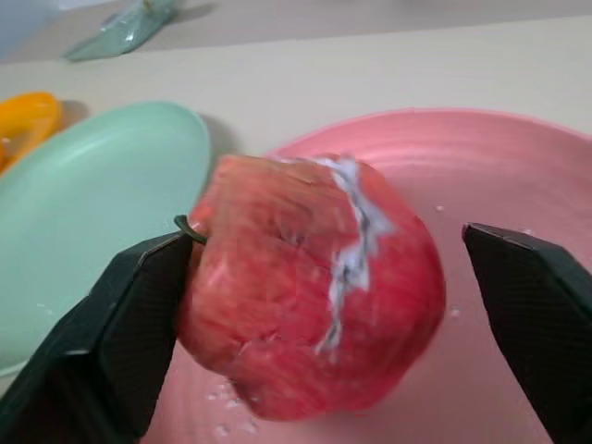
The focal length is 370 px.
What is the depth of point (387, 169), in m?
0.173
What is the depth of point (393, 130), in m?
0.175
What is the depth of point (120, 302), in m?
0.063
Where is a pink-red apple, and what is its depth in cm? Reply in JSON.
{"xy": [305, 305], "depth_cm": 8.2}
